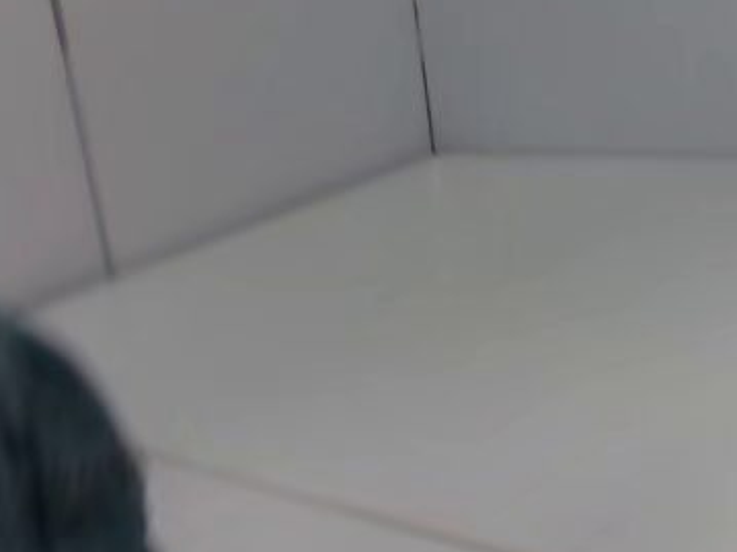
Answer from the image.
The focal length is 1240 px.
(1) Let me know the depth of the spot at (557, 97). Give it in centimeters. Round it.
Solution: 108 cm
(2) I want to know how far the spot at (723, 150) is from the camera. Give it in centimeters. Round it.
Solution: 100 cm
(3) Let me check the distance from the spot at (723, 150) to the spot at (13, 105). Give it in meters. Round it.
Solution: 0.56 m
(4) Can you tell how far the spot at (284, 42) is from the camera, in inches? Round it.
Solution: 38 in
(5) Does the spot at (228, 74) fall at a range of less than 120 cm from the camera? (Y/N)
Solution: Y
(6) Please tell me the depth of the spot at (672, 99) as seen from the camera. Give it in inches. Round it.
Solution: 40 in
